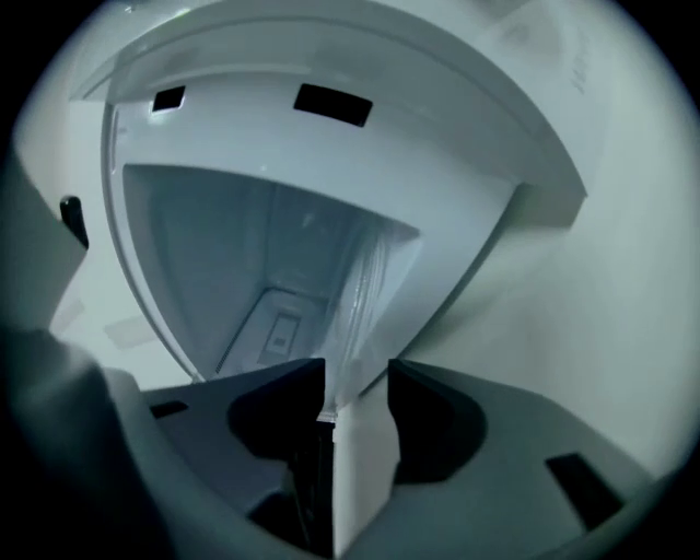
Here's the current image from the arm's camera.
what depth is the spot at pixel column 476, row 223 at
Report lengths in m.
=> approximately 0.057m
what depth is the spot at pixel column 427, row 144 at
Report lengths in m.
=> approximately 0.041m
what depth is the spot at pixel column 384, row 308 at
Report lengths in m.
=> approximately 0.088m
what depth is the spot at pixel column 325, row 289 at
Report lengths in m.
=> approximately 0.412m
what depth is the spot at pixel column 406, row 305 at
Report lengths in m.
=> approximately 0.085m
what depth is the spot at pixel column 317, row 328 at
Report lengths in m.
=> approximately 0.354m
